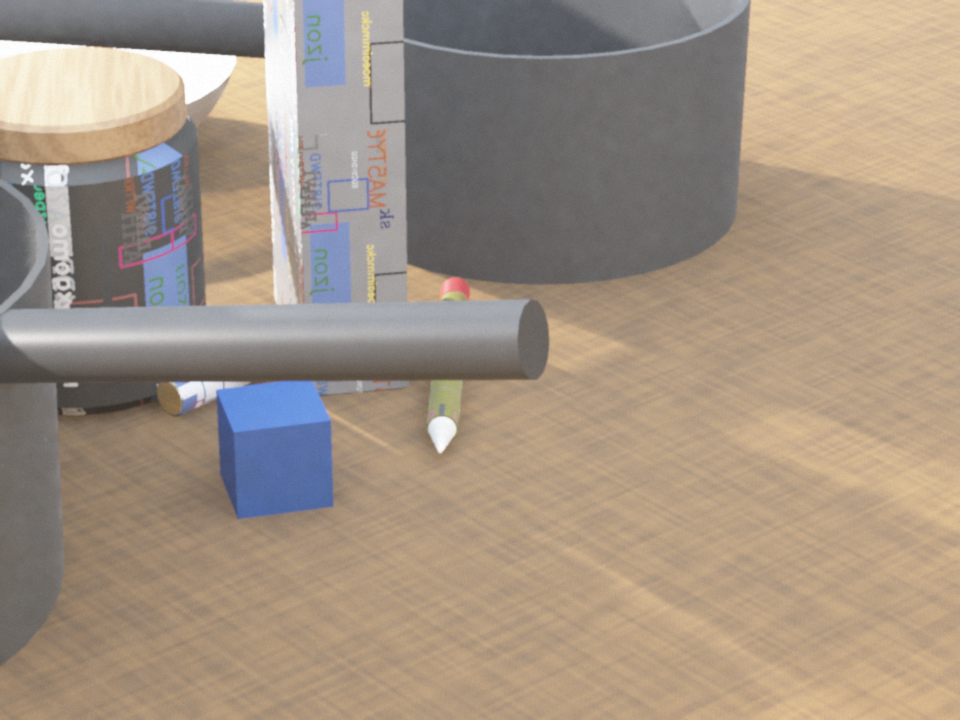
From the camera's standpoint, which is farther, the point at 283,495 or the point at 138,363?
the point at 283,495

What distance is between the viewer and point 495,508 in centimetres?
96.9

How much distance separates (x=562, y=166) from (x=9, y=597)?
1.069 ft

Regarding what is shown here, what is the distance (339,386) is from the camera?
104.4 cm

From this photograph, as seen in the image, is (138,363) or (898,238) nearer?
(138,363)

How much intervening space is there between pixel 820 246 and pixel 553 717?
0.364m

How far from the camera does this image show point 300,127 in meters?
0.997

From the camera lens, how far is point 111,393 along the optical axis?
40.30 inches

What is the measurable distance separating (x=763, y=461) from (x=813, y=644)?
0.120 m

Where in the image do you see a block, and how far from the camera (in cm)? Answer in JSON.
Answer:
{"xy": [275, 448], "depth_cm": 95.5}

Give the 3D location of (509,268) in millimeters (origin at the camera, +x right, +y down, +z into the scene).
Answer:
(12, -36, 1130)

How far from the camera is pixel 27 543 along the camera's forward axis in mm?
881

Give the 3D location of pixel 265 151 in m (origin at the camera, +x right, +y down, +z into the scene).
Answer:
(-0.094, -0.091, 1.259)

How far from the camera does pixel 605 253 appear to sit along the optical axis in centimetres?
112.9

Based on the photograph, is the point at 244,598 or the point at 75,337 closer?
the point at 75,337

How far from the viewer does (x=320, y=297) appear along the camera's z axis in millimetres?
1027

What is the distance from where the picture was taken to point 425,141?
1119 millimetres

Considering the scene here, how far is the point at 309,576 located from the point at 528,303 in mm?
191
